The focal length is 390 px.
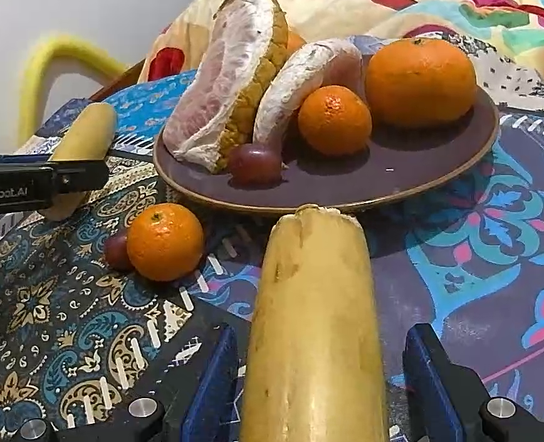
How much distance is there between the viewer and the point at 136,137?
0.937ft

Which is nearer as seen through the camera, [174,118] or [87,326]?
[87,326]

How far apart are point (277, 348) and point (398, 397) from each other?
0.046 m

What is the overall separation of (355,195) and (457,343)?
0.247ft

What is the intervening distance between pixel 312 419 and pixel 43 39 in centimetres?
141.9

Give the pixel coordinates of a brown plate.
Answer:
(424,169)

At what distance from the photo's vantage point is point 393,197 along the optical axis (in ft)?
0.454

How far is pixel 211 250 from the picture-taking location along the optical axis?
17.3 cm

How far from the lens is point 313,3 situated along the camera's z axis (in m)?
0.562

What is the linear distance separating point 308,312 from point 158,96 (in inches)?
11.81

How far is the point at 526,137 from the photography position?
0.625 ft

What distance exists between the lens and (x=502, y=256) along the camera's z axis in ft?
0.446

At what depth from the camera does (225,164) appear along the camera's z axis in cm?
19.8

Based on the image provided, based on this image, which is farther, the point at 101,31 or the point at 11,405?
the point at 101,31

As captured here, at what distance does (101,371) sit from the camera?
133 mm

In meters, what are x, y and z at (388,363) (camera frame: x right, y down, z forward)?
(0.037, 0.046, 0.115)

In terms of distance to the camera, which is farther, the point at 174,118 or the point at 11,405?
the point at 174,118

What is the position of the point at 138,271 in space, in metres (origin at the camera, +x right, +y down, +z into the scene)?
(-0.057, 0.020, 0.157)

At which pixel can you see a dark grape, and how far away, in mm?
(255,163), 180 mm
